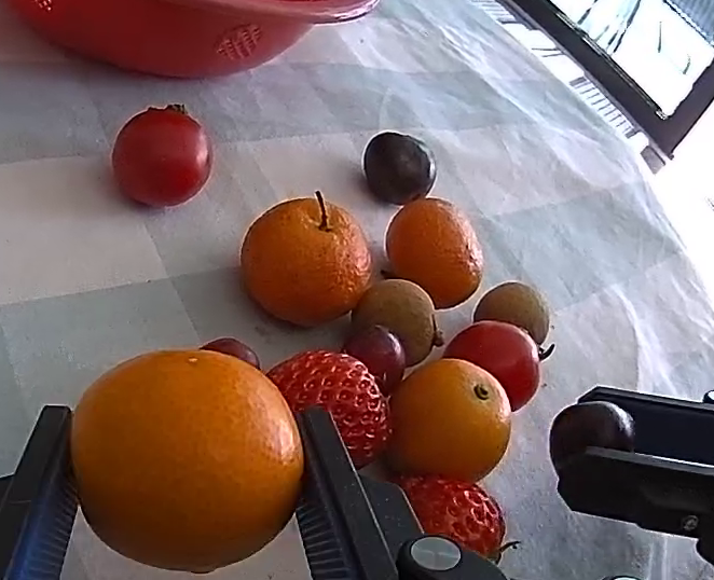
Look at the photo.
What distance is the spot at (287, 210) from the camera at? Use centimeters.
19.8 cm
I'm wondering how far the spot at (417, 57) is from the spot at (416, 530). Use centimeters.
34.0 cm
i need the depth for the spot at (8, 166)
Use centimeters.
18.9 cm
